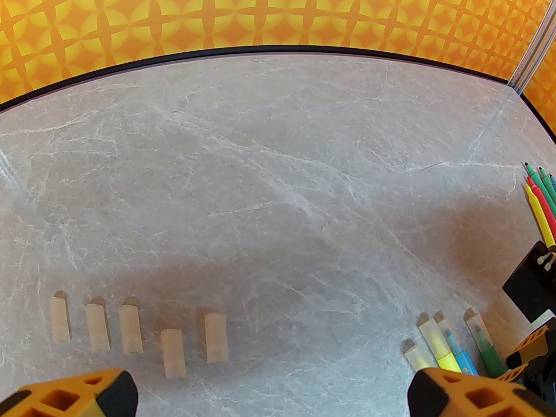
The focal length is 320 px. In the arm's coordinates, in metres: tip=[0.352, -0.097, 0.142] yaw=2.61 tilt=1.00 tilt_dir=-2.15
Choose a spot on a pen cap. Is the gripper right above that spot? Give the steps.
Pen cap: at (429, 329)
Spot straight below the gripper: (237, 388)
Gap right in the picture ≈ 0.157 m
Gap up in the picture ≈ 0.032 m
Picture right, in the arm's axes = (cos(yaw), sin(yaw)) = (cos(2.61), sin(2.61)) = (-0.862, 0.507)
Picture up, in the arm's axes = (-sin(yaw), cos(yaw)) = (-0.507, -0.862)
Move = gap right · picture right + gap up · picture up = 0.157 · (-0.862, 0.507) + 0.032 · (-0.507, -0.862) = (-0.152, 0.052) m
New position = tip + move = (0.352, -0.097) + (-0.152, 0.052) = (0.200, -0.045) m
Length of the move = √((-0.152)² + 0.052²) = 0.161 m
Lined up (within 0.02 m)? 0.161 ≥ 0.02, so no
